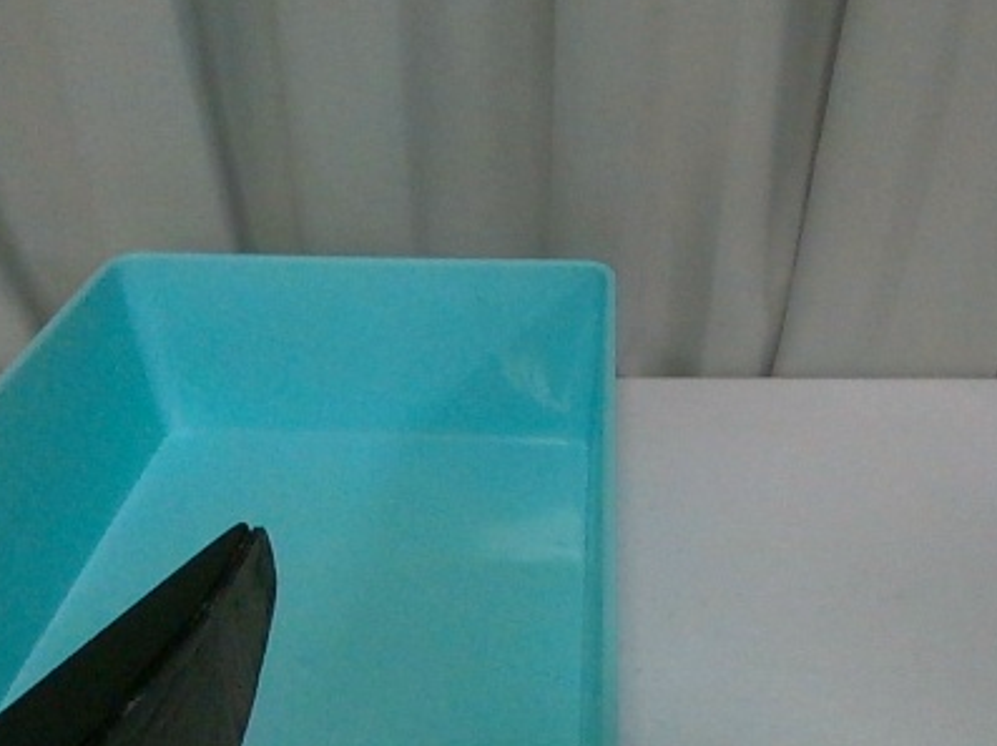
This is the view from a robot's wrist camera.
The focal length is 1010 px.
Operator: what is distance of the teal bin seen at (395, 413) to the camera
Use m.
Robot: The camera is 0.508 m from the teal bin.
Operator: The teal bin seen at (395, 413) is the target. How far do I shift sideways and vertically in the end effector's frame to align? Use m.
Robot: You'd move 0.096 m to the left and 0.225 m down.
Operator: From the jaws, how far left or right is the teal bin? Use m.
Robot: Close to 0.096 m to the left.
